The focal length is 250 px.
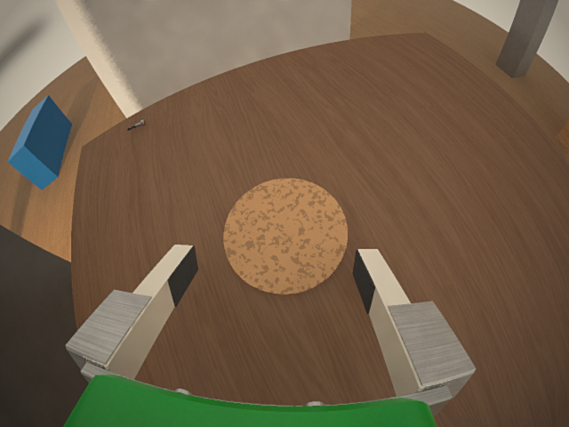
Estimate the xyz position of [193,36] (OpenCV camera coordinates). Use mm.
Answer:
(-200, -387, 424)

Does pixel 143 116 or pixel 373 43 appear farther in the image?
pixel 373 43

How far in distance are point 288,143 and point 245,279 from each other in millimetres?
125

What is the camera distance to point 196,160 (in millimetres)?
221

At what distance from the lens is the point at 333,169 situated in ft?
0.660

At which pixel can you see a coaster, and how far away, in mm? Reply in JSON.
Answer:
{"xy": [285, 236], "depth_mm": 175}

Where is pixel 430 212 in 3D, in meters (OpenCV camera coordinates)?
(0.117, -0.001, 0.175)

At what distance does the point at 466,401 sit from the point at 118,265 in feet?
0.974

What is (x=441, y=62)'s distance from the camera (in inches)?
10.92

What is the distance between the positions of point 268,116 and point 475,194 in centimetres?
21.3

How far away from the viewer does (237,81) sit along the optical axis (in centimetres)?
27.6

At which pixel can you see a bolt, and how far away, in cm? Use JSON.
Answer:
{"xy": [137, 124], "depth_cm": 25.6}

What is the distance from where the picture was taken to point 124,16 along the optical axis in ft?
1.017

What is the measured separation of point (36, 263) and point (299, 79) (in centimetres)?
62.0

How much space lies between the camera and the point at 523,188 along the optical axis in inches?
6.85

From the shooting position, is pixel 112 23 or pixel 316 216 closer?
pixel 316 216

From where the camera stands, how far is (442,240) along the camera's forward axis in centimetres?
16.4

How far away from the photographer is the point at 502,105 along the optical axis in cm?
23.1

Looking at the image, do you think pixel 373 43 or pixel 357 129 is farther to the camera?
pixel 373 43
